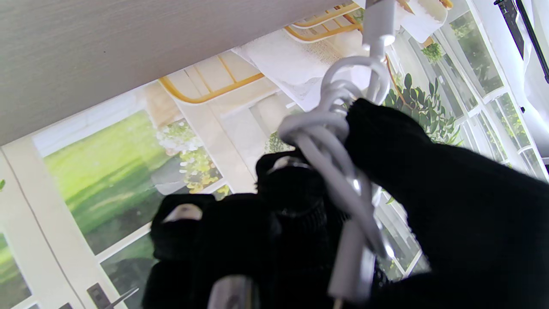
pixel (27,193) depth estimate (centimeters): 33.2
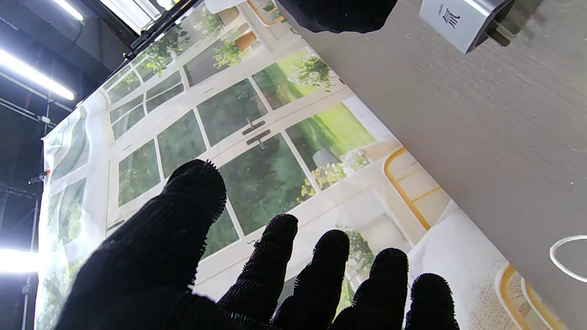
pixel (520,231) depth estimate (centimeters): 31.8
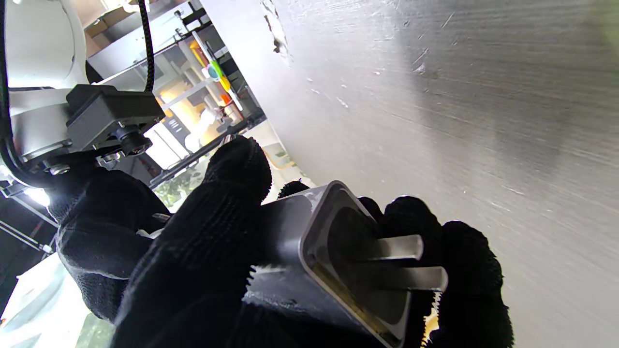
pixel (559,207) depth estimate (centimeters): 12.4
